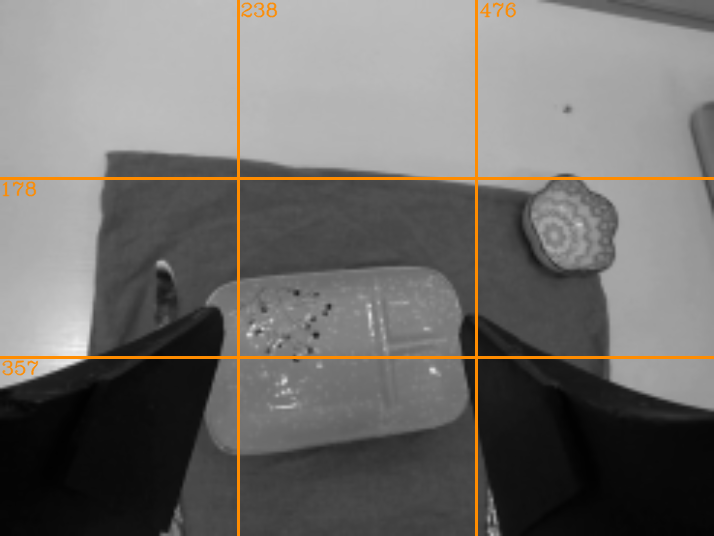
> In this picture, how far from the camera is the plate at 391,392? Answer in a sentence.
The plate at 391,392 sits about 14.5 in away.
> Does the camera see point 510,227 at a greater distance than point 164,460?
Yes
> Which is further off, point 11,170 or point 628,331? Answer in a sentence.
Point 628,331 lies farther out.
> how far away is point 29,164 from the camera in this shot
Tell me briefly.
Roughly 13.9 in from the viewpoint.
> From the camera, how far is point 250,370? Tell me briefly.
13.5 in or so.
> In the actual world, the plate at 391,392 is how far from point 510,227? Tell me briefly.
Roughly 8.0 in in a straight line.
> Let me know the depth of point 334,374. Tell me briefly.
14.3 in or so.
